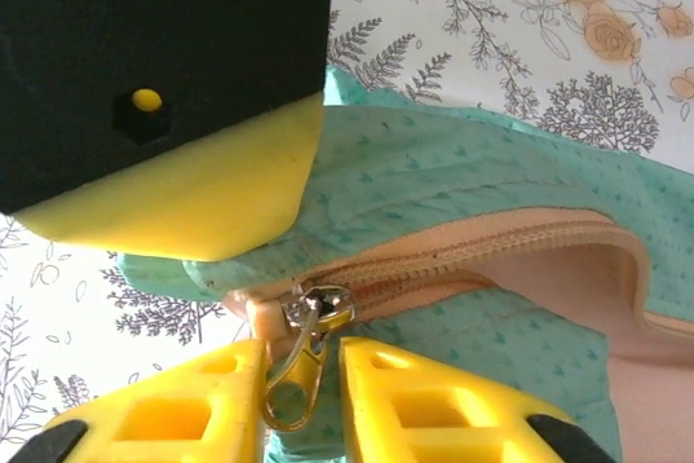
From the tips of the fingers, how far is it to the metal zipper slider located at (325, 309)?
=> 15 mm
